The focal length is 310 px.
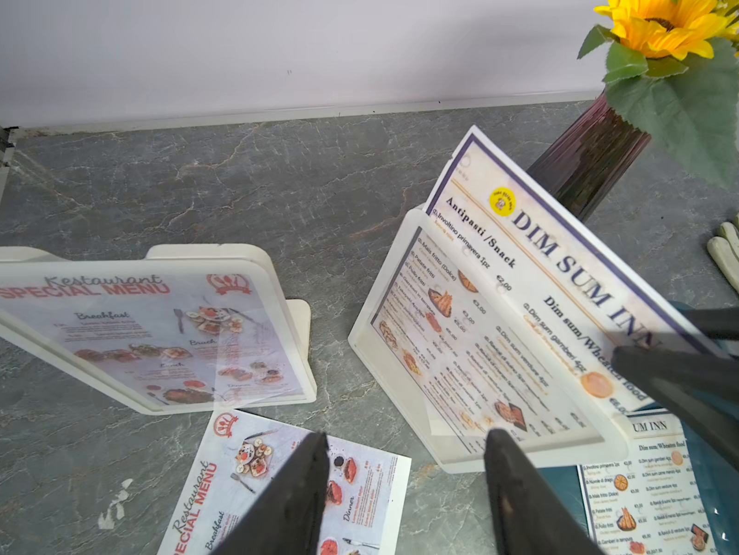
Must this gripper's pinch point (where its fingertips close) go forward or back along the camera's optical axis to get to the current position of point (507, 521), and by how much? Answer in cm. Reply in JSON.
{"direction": "back", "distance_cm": 1.9}

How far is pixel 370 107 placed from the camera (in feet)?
1.595

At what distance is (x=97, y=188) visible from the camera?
1.404 ft

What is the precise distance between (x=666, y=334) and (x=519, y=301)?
2.30 inches

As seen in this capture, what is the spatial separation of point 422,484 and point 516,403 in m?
0.186

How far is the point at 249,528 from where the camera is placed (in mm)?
64

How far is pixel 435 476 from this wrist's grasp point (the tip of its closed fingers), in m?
0.273

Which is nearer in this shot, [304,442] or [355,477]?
[304,442]

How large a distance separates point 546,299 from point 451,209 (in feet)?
0.211

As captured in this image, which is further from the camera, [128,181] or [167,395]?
[128,181]

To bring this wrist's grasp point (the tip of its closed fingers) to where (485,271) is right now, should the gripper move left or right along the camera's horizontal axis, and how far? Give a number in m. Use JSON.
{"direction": "right", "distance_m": 0.053}

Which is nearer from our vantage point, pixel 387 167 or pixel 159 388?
pixel 159 388

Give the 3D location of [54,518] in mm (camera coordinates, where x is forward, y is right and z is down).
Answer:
(312, -279, 201)

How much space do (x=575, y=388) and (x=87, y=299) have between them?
26.5 centimetres

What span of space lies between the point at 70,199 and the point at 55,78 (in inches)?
5.83

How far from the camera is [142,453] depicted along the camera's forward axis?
329mm

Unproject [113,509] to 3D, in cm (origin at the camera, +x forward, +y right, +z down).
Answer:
(31.4, -23.2, 19.9)

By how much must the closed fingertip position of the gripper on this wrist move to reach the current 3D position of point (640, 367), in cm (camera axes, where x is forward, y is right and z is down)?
(1.1, 9.1, -1.8)

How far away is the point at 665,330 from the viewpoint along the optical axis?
10.9cm

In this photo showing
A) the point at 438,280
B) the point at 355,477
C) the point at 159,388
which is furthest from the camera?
the point at 355,477

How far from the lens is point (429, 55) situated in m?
0.451

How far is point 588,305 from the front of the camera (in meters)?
0.127

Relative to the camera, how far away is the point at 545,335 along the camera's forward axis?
0.150 metres

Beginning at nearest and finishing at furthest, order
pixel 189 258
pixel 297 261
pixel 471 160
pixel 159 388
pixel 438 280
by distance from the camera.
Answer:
pixel 471 160 < pixel 189 258 < pixel 438 280 < pixel 159 388 < pixel 297 261

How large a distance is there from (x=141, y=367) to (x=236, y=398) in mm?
91

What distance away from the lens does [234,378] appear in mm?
282

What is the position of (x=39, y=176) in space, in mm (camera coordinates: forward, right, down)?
(432, -408, -118)
